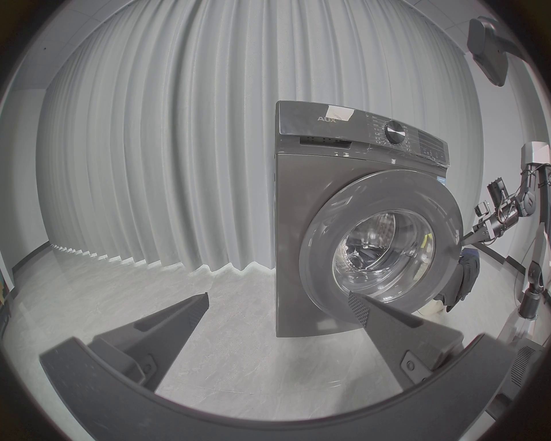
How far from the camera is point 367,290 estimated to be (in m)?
0.445

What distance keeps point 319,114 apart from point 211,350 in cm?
89.4

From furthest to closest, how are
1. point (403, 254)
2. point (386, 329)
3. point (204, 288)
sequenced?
point (204, 288)
point (403, 254)
point (386, 329)

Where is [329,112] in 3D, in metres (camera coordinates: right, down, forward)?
(0.121, -0.242, 0.277)

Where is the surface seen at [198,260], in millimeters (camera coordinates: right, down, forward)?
(-560, 295, 1004)

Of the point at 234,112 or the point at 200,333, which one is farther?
the point at 234,112

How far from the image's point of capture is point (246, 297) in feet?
2.619

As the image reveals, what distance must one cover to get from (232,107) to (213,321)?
44.39 inches

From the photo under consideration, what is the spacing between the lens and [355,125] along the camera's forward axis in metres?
0.281

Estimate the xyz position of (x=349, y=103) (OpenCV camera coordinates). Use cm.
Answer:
(45.7, -71.5, 70.7)

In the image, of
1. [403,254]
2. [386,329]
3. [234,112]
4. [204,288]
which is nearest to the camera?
[386,329]

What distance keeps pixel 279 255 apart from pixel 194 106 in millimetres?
902

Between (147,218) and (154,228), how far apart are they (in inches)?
4.31

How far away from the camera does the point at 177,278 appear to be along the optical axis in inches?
35.40

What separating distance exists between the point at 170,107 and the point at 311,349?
56.00 inches

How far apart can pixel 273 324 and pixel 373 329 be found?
71.8cm

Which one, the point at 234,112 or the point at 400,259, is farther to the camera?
the point at 234,112

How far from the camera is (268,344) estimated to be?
0.531 metres

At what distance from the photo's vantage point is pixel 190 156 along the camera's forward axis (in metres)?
0.751

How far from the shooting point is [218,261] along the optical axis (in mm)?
1009

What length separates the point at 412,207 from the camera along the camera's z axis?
1.109 ft

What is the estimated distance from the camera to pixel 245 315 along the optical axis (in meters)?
0.678

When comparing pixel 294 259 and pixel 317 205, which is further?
pixel 294 259
